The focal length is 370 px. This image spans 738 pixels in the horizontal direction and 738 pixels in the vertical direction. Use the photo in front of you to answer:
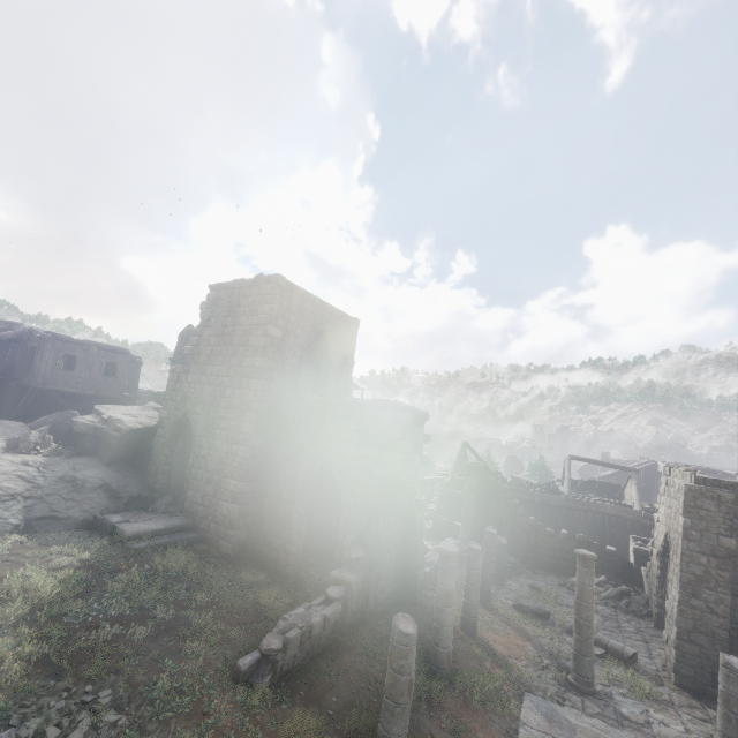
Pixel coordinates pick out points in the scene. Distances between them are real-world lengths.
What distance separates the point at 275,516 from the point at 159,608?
4968 mm

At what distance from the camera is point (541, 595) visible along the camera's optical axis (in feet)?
60.3

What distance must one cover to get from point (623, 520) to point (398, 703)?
26.7 metres

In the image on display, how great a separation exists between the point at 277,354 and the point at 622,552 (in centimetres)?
2786

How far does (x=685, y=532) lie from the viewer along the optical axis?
497 inches

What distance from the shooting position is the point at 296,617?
859 centimetres

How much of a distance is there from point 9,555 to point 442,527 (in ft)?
92.2

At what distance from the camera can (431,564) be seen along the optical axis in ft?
58.2

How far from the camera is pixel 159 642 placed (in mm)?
7945

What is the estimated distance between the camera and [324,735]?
7234 millimetres

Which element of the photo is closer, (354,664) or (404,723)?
(404,723)

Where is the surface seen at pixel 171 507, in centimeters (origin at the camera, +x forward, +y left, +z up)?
(1482, 794, -558)

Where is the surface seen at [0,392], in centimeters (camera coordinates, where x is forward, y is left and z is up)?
(2164, 2161, -139)

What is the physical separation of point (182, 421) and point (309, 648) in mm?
10611

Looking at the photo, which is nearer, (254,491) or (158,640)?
(158,640)

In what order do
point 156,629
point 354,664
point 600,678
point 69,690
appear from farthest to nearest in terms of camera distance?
point 600,678 → point 354,664 → point 156,629 → point 69,690

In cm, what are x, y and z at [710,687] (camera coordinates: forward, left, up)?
(1176, -1089, -1016)

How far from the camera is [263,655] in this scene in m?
7.87

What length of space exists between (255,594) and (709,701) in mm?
14572

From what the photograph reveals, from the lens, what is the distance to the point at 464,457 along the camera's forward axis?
37.8 meters

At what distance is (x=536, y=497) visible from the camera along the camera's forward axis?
29078mm

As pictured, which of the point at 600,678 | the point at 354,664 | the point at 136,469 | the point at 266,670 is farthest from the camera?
the point at 136,469
